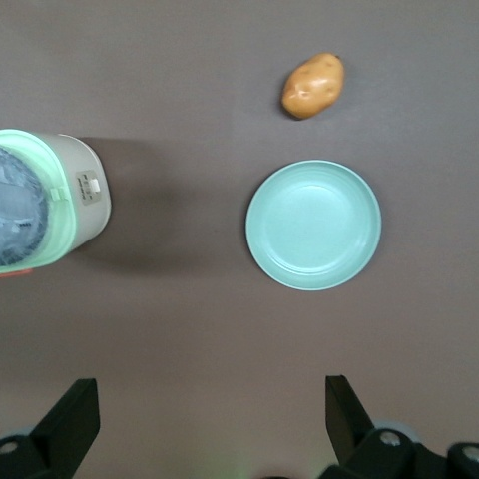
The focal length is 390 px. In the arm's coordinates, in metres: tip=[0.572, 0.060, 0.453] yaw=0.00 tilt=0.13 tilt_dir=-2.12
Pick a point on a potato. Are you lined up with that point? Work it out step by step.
Potato: at (313, 85)
Spot straight below the gripper: (253, 208)
Offset right in the image ≈ 0.082 m
Offset up in the image ≈ 0.166 m
Image right, in the arm's axes = (cos(yaw), sin(yaw)) = (cos(0.00), sin(0.00)) = (1.000, 0.000)
Image up, in the arm's axes = (-sin(yaw), cos(yaw)) = (0.000, 1.000)
Move = offset right × image right + offset up × image up = 0.082 × (1.000, 0.000) + 0.166 × (0.000, 1.000) = (0.082, 0.166) m
Goal = tip + move = (0.572, 0.060) + (0.082, 0.166) = (0.654, 0.226) m
Distance to move = √(0.082² + 0.166²) = 0.185 m
Lined up (within 0.02 m)? 0.185 ≥ 0.02, so no
